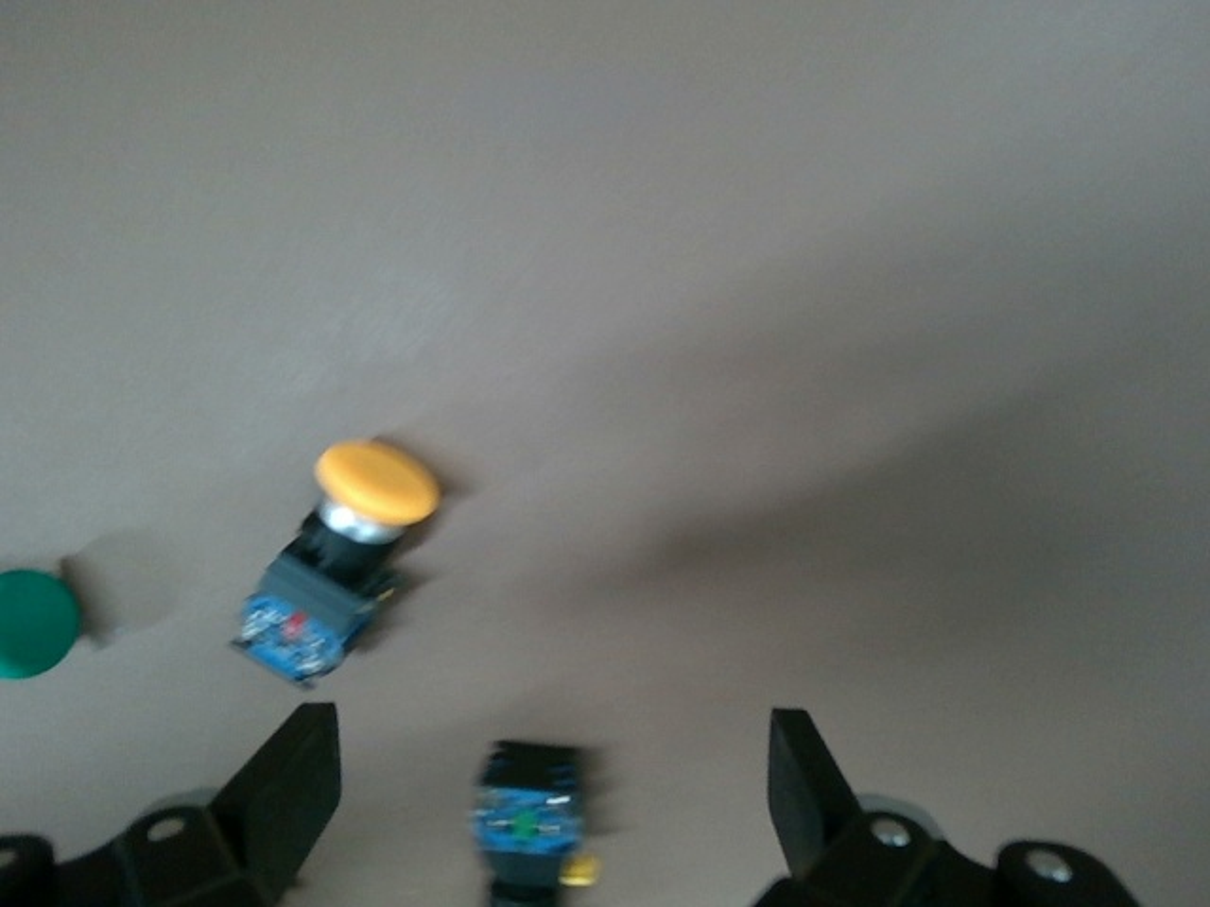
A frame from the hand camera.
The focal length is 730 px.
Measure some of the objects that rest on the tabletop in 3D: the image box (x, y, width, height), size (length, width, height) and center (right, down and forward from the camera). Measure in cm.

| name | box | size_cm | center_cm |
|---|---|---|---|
| yellow push button switch | [316, 440, 125, 87] | [3.8, 1.7, 3.2] | [-7.3, 0.9, 24.5] |

